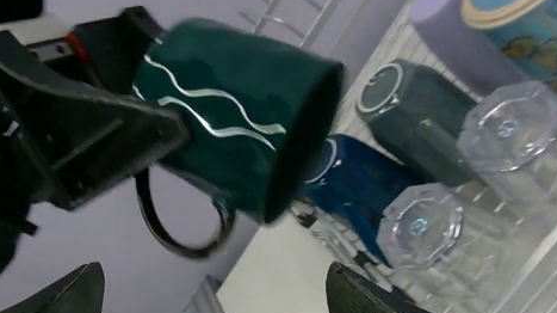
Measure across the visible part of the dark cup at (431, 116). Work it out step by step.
True size: about 7.3 cm
Opposite edges: (400, 159), (455, 85)
Size in the image = sqrt((455 - 400)^2 + (159 - 85)^2) = 92 px
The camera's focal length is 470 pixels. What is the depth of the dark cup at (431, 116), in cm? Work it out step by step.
Distance = focal length * true size / size in the image = 470 * 7.3 / 92 = 37.3 cm
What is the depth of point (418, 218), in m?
0.333
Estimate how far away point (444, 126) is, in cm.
37.2
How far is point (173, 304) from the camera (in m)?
0.856
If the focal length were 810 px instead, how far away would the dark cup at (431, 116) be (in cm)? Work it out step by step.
Distance = focal length * true size / size in the image = 810 * 7.3 / 92 = 64.3 cm
